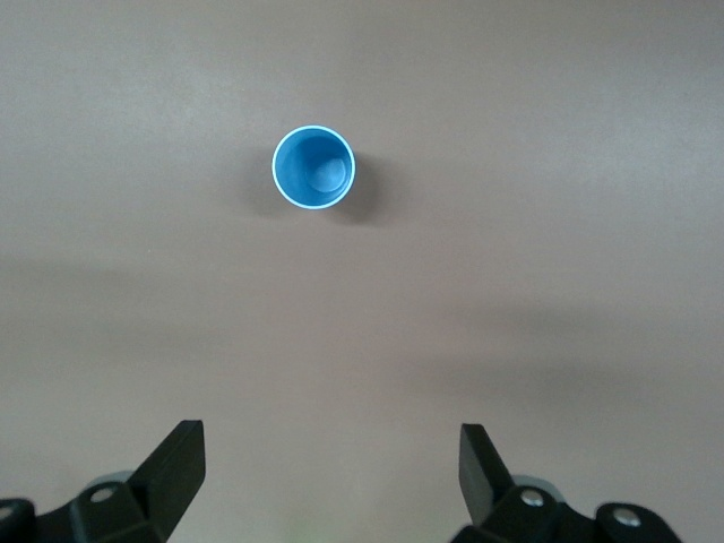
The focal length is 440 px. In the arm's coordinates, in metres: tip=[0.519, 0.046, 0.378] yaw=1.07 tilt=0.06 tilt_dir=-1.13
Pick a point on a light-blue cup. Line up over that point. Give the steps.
Light-blue cup: at (312, 163)
Where the gripper would land: (364, 270)
Error right in the image ≈ -0.059 m
Error up in the image ≈ 0.129 m
Image right, in the arm's axes = (cos(yaw), sin(yaw)) = (cos(1.07), sin(1.07)) = (0.480, 0.877)
Image up, in the arm's axes = (-sin(yaw), cos(yaw)) = (-0.877, 0.480)
Move = error right × image right + error up × image up = -0.059 × (0.480, 0.877) + 0.129 × (-0.877, 0.480) = (-0.141, 0.010) m
New position = tip + move = (0.519, 0.046) + (-0.141, 0.010) = (0.378, 0.056) m
Length of the move = √((-0.141)² + 0.010²) = 0.141 m
Lined up to begin with (within 0.02 m)? 0.141 ≥ 0.02, so no
